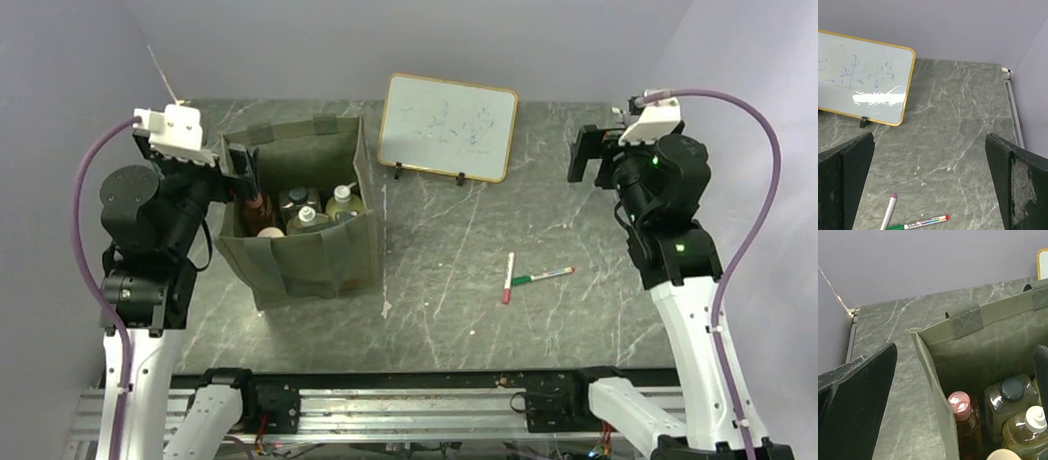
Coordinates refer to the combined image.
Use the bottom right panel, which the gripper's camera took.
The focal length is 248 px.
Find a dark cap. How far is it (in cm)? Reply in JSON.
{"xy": [1011, 389], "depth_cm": 35.1}
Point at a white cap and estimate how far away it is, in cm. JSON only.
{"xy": [1036, 418], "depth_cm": 31.9}
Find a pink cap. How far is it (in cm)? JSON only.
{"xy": [960, 406], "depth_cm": 31.7}
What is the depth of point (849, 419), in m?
0.097
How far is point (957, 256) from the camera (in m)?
0.675
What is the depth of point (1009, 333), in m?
0.333
